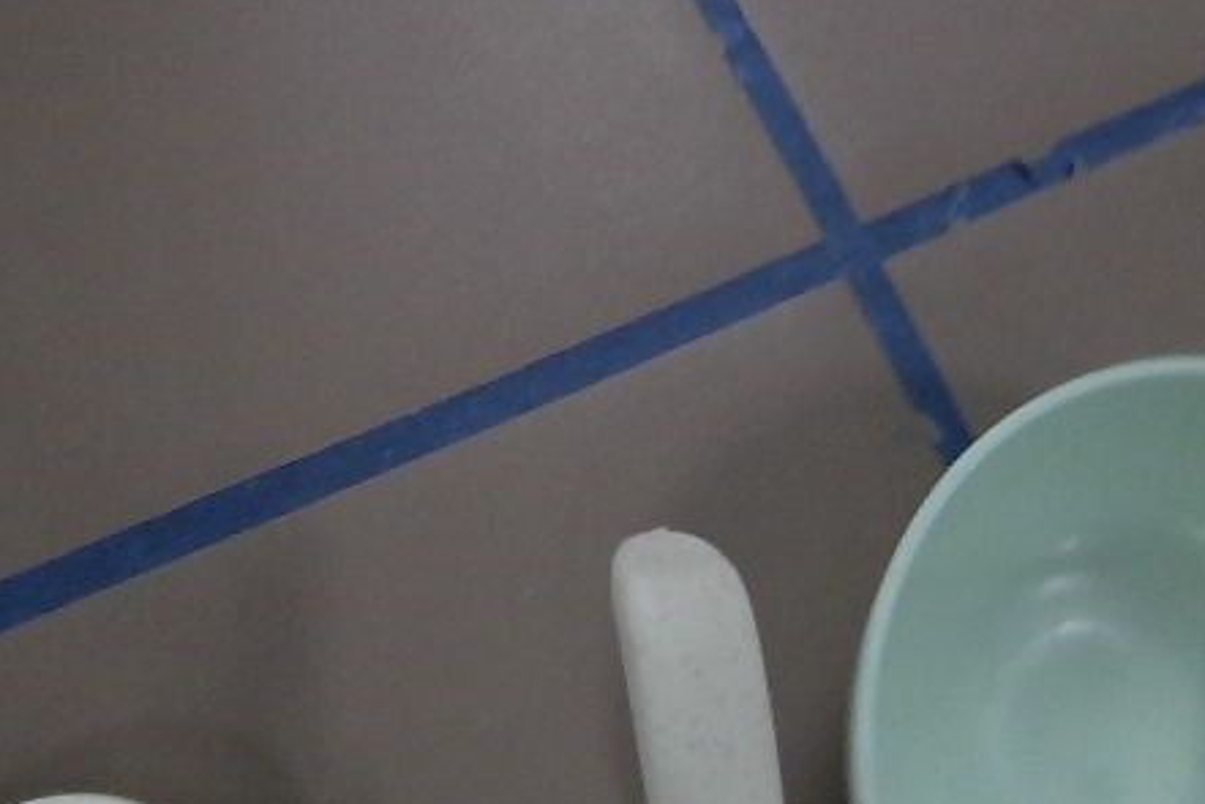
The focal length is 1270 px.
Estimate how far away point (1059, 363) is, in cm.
31.6
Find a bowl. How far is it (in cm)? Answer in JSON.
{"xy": [1195, 707], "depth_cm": 28.0}
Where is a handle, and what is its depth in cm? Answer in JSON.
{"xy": [710, 761], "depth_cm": 12.6}
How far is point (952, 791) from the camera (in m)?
0.263
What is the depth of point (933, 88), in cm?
33.2
